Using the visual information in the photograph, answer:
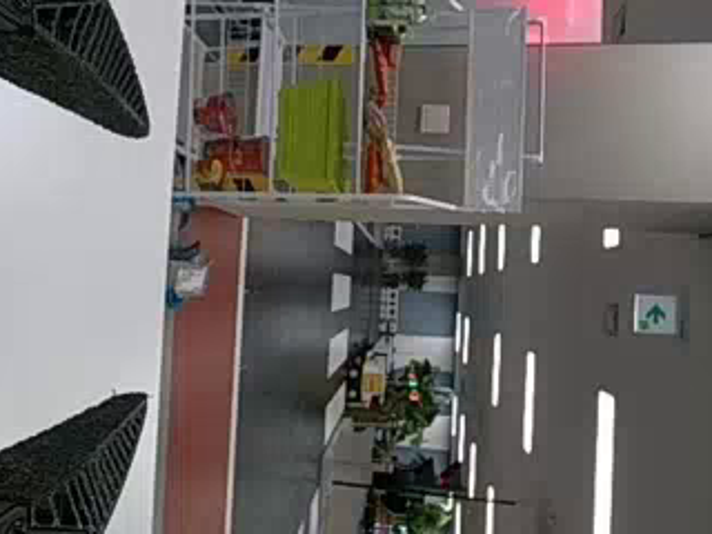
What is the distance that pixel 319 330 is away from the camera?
6.241 m

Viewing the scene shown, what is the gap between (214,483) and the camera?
3.084 metres

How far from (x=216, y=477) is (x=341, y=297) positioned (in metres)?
5.020

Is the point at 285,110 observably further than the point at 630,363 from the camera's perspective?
No

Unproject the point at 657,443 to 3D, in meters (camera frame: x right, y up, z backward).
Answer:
(1.977, -1.162, -3.193)

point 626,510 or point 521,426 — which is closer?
point 626,510

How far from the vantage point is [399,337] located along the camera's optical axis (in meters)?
13.454

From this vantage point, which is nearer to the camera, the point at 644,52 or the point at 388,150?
the point at 388,150

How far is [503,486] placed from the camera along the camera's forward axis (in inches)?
304.71

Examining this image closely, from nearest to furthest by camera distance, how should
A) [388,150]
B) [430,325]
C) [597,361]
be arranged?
[388,150], [597,361], [430,325]

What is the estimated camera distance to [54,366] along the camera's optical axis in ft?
1.305

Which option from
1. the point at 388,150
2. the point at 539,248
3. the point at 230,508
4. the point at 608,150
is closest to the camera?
the point at 388,150

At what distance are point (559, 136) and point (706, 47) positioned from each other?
2.286 feet

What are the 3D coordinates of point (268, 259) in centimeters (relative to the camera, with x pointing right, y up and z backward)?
(-73.8, 6.5, -402.7)

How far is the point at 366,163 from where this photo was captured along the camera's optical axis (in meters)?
1.513

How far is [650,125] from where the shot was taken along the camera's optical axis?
203.5 centimetres

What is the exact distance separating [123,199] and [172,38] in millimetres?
209

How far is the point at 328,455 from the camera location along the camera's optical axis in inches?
270.49

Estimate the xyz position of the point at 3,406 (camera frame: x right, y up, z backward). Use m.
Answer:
(-0.263, -0.104, -0.349)

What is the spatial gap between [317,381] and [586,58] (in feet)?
16.099

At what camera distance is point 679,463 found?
9.639 ft

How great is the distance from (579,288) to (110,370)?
4943mm

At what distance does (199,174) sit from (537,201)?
143.2cm
